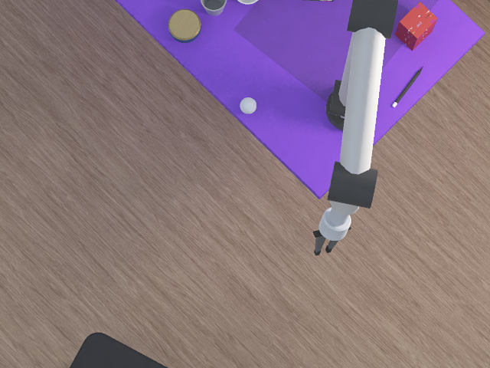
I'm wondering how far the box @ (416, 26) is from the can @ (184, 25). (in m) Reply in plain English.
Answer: The direct distance between the can @ (184, 25) and the box @ (416, 26) works out to 0.60 m.
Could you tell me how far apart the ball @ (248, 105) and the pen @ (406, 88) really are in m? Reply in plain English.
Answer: Measured point to point, the ball @ (248, 105) and the pen @ (406, 88) are 0.42 m apart.
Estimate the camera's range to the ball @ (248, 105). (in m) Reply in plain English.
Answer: From where the picture was taken, the ball @ (248, 105) is about 3.71 m away.
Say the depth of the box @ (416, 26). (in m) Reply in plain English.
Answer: The picture puts the box @ (416, 26) at a depth of 3.67 m.
